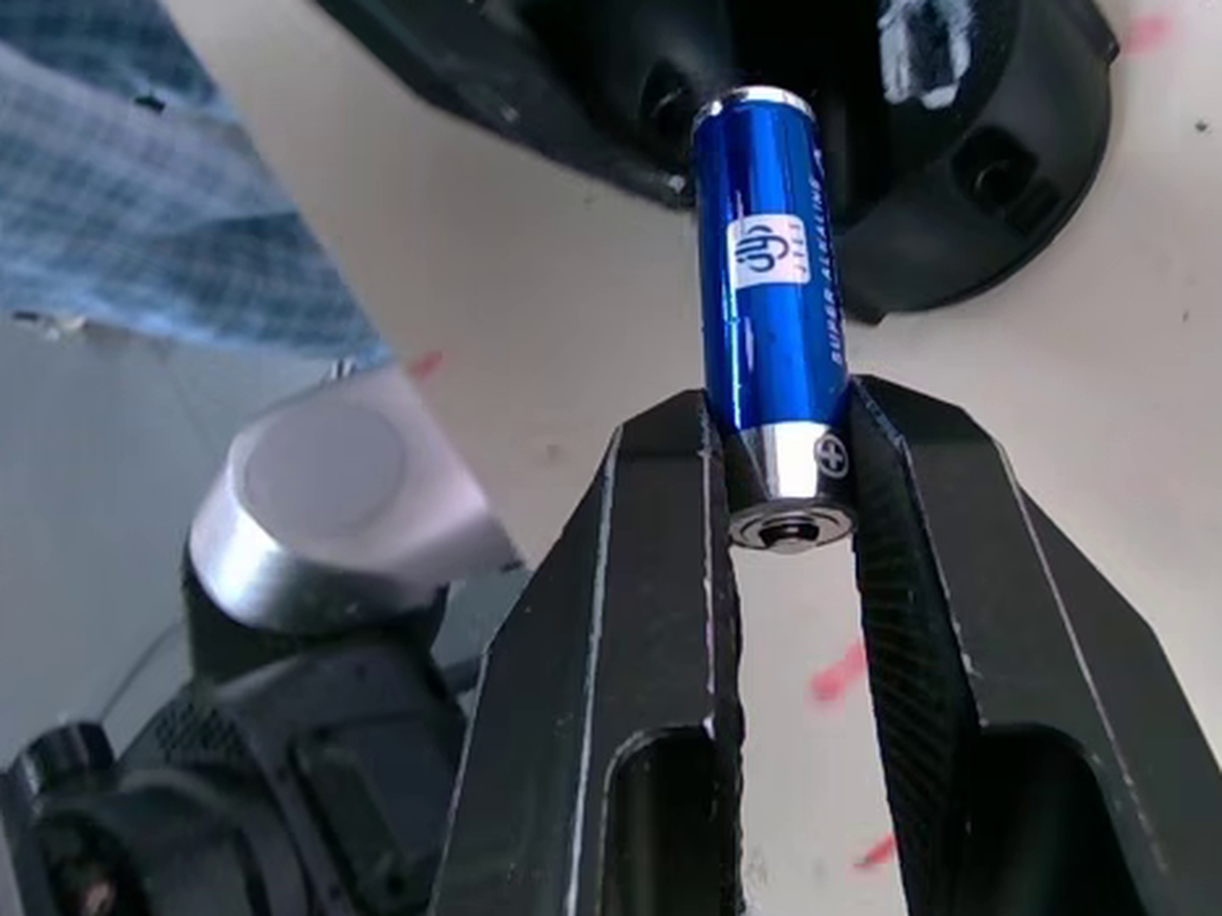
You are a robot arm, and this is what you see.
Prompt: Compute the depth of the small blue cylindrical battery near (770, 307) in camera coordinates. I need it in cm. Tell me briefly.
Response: Around 10.2 cm.

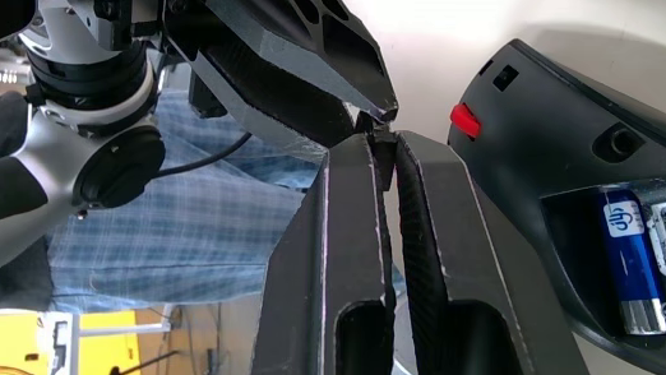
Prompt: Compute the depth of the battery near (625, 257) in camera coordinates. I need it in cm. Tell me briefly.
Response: Around 12.2 cm.

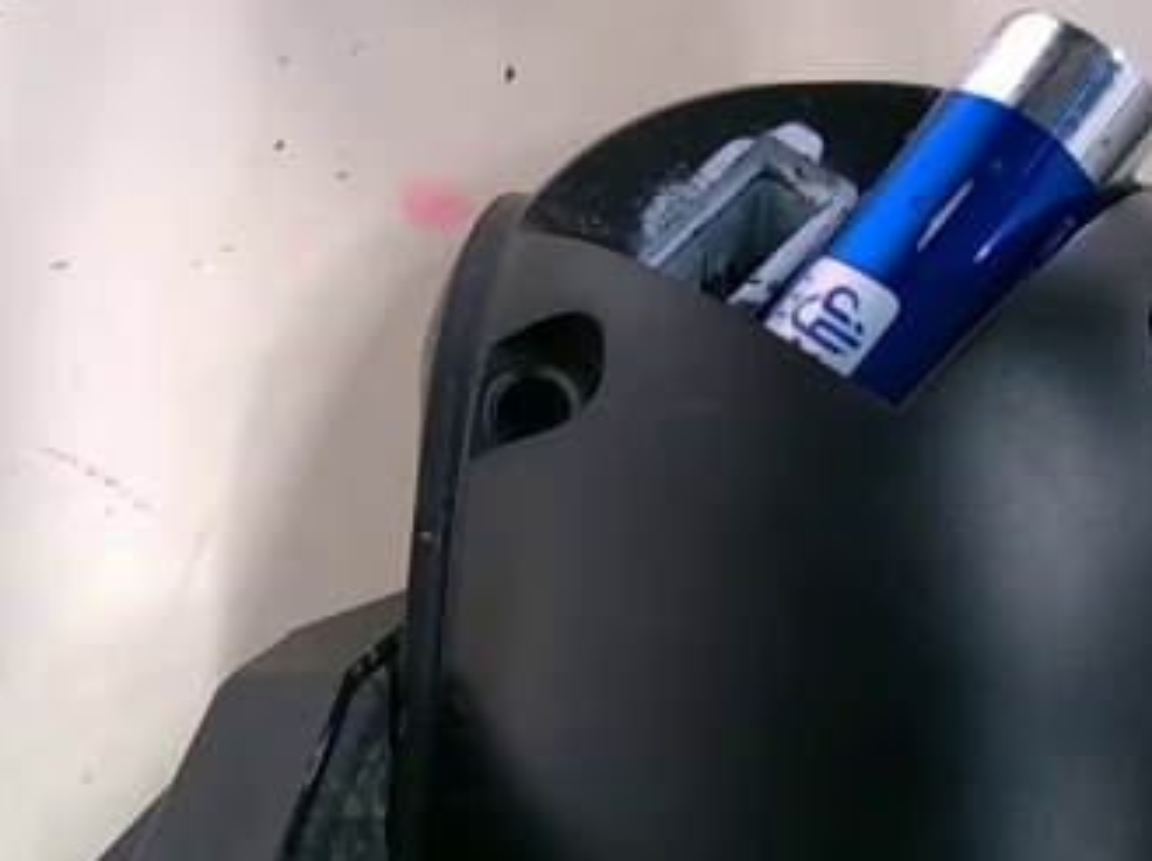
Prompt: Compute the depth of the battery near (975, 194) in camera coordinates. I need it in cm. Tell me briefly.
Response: Around 9.0 cm.

